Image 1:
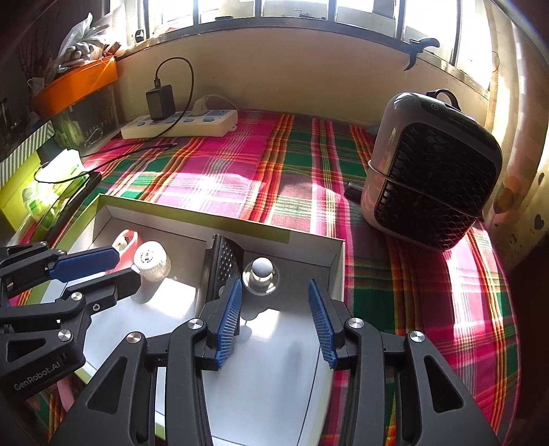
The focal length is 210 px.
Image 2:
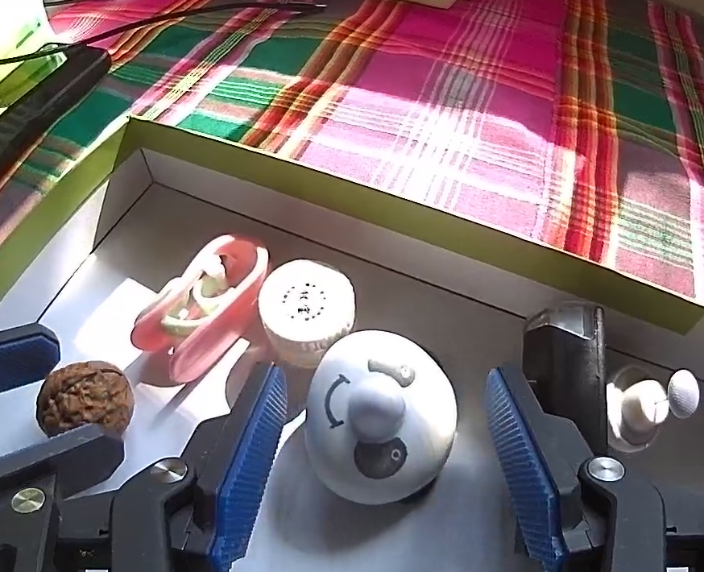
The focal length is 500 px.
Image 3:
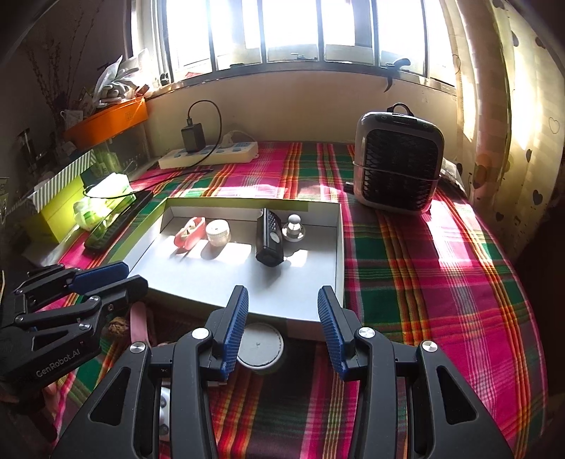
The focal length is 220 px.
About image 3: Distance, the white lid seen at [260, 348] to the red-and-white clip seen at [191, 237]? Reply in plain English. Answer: Measured in 3D, the distance from the white lid seen at [260, 348] to the red-and-white clip seen at [191, 237] is 16.5 centimetres.
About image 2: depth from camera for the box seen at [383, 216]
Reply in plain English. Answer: The estimated depth of the box seen at [383, 216] from the camera is 14.5 centimetres.
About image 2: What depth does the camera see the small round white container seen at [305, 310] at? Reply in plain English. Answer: The small round white container seen at [305, 310] lies at roughly 13.6 centimetres from the camera.
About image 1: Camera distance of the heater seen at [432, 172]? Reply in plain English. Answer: Along the camera's viewing axis, the heater seen at [432, 172] is 11.9 centimetres out.
